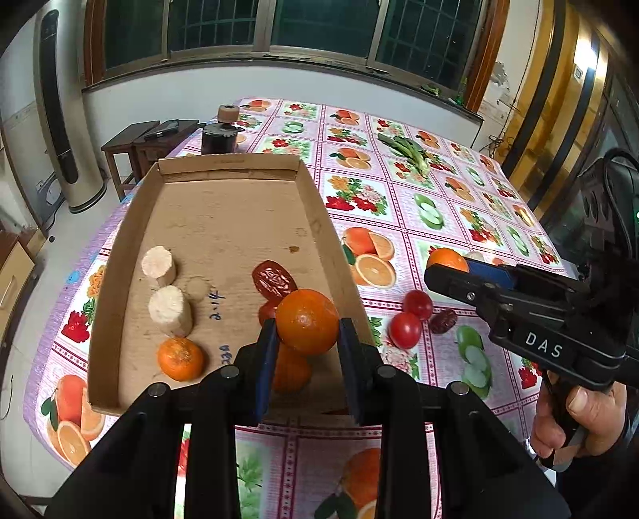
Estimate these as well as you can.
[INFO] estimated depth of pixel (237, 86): 1.108 m
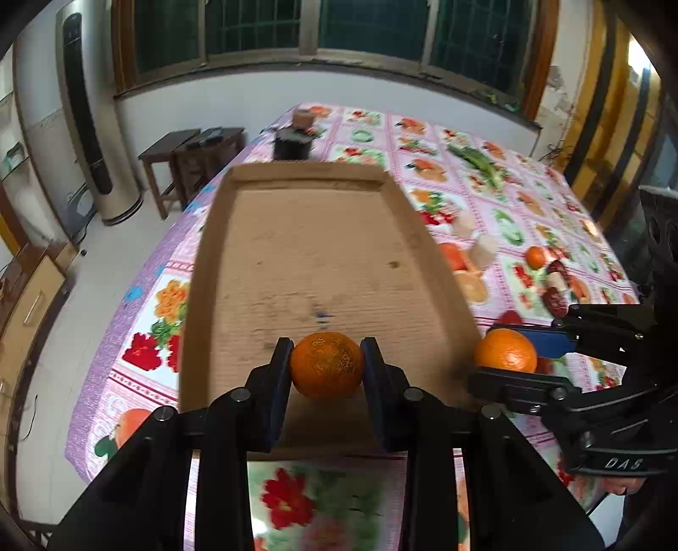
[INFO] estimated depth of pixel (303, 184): 0.322 m
